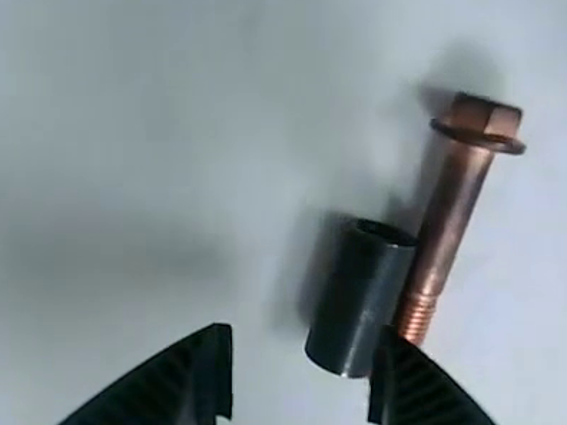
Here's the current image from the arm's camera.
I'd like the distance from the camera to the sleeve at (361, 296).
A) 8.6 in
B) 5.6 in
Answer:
B
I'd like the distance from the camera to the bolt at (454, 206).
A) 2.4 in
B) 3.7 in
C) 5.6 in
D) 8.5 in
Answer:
C
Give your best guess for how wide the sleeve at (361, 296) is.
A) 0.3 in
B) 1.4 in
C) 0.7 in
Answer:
C
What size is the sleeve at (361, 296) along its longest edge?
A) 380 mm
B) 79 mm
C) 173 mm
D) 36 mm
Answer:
D
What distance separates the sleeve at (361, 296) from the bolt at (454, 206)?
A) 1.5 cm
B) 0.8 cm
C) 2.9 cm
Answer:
C
